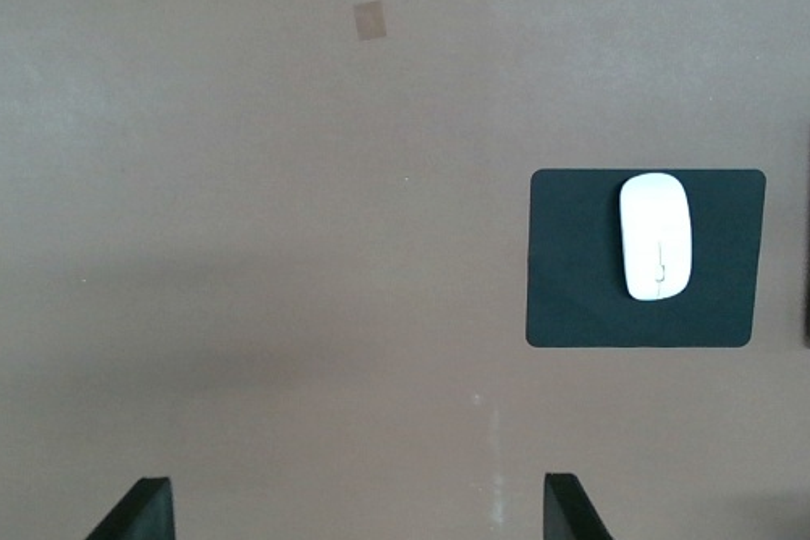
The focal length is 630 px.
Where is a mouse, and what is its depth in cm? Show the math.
Location: (652, 198)
Edges: (651, 173), (661, 298)
Apparent size = sqrt((661 - 651)^2 + (298 - 173)^2) = 125 px
Real size ≈ 10.8 cm
Distance = focal length * real size / apparent size = 630 * 10.8 / 125 = 54.4 cm
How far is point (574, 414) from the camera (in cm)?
58.4
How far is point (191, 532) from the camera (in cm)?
61.0
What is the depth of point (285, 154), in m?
0.545
